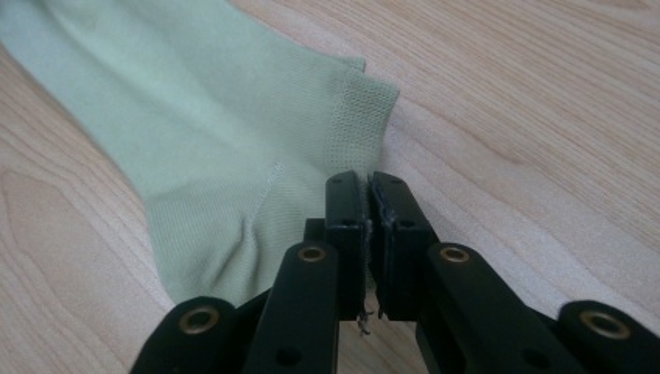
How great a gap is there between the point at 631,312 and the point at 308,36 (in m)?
0.15

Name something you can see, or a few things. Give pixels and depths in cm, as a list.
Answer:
- cloth (193,117): 11.9 cm

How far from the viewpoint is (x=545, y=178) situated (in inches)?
4.72

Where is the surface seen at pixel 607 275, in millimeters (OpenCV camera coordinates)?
(91, 28, 109)

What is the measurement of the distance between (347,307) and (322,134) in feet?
0.17

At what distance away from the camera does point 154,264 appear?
0.367 ft

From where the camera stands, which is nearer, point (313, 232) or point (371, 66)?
point (313, 232)

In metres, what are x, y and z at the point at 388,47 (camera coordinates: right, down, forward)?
(0.025, -0.059, 0.141)

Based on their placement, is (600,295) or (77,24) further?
(77,24)

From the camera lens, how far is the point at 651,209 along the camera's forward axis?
0.12 metres

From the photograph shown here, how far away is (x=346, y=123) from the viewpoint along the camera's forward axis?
0.10 m

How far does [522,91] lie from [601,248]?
6.3 centimetres

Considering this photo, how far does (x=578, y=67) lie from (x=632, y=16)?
0.04 metres

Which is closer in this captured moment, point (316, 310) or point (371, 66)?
point (316, 310)

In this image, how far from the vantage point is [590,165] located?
4.75 inches

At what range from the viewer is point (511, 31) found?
0.14 m

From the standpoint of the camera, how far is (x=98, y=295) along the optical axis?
114 mm

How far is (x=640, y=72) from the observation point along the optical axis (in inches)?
5.19
